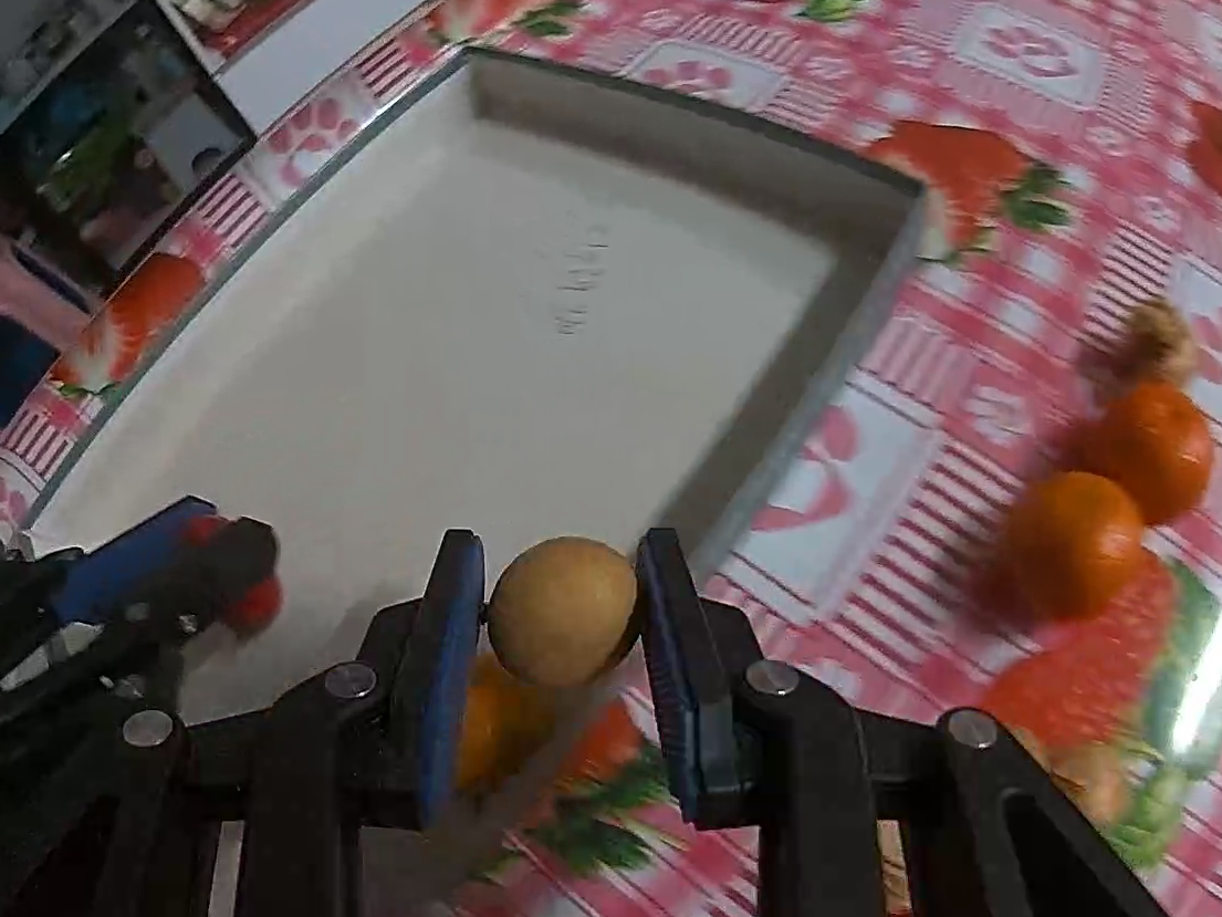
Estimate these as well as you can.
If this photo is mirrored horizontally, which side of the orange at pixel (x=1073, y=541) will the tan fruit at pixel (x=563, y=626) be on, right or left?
Right
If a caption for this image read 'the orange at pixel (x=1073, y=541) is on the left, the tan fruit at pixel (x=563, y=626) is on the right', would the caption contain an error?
Yes
